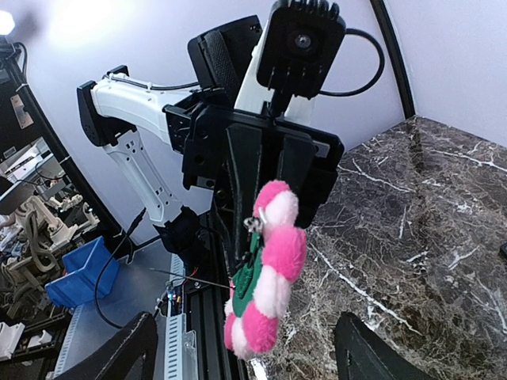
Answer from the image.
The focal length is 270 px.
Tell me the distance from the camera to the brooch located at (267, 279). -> about 3.2 inches
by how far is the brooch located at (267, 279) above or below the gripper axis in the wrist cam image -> 1.1 inches up
